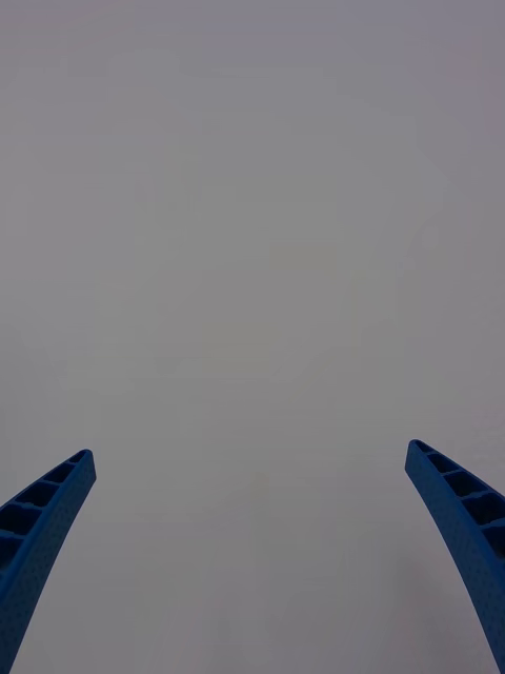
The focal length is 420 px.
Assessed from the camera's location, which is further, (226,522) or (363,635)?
(226,522)

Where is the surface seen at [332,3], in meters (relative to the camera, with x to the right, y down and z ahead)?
(0.060, -0.238, 0.289)

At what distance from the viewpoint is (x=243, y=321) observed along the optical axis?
27.0 centimetres

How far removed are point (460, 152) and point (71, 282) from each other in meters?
0.293

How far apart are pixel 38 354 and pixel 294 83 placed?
0.926 feet

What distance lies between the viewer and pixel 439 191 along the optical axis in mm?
253

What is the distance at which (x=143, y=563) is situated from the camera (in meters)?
0.300

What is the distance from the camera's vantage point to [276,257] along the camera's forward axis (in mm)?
274

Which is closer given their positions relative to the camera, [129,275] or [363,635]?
[363,635]

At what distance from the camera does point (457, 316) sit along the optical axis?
0.239 metres

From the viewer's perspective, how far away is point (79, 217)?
334 mm

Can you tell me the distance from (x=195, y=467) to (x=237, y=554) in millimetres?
61

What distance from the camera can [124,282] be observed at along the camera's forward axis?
31.3cm

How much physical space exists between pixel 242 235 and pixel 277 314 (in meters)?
0.060

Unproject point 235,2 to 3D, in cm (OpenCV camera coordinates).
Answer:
(-1.0, -25.5, 30.8)

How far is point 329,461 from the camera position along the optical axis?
0.806ft

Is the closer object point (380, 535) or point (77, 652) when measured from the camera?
point (380, 535)

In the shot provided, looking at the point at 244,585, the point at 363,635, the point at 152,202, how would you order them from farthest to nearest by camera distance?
1. the point at 152,202
2. the point at 244,585
3. the point at 363,635

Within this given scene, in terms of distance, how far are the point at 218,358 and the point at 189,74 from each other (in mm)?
214

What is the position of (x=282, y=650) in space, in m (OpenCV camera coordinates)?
(0.021, 0.187, 0.246)

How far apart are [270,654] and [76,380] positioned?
0.759ft

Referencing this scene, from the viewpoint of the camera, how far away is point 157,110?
30.9cm

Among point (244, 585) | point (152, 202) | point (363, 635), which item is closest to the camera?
point (363, 635)
